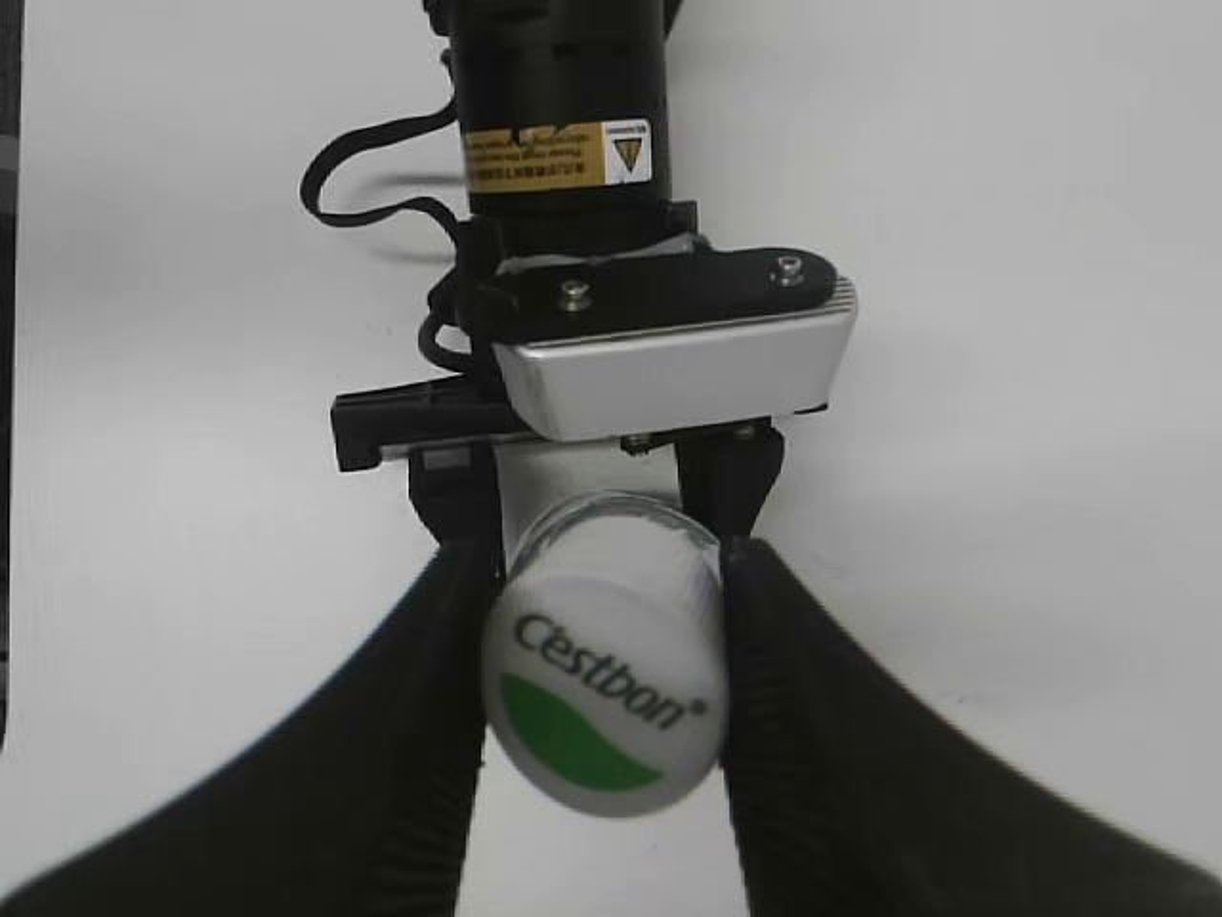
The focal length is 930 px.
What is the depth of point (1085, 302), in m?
0.335
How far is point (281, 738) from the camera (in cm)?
7.8
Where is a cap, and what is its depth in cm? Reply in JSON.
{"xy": [606, 684], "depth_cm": 10.0}
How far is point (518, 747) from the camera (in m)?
0.106
